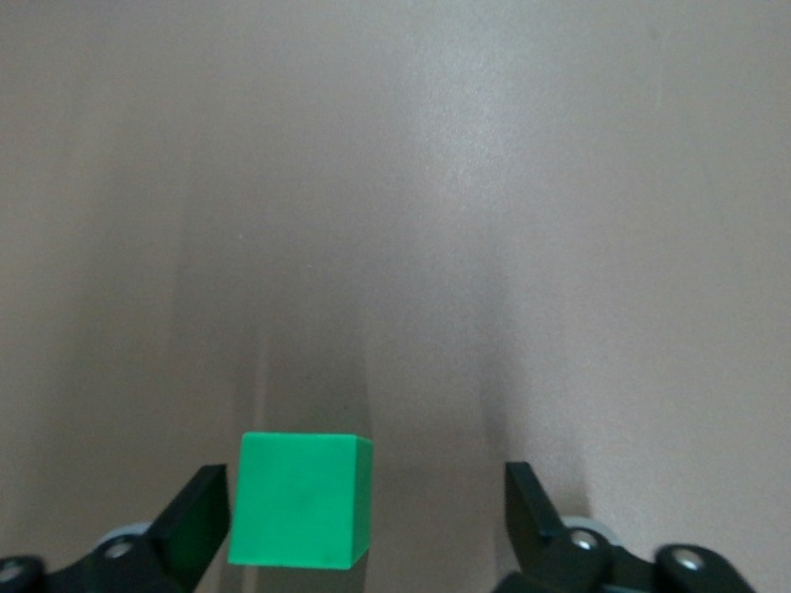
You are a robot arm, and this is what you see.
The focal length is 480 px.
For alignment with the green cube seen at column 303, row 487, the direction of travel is left.
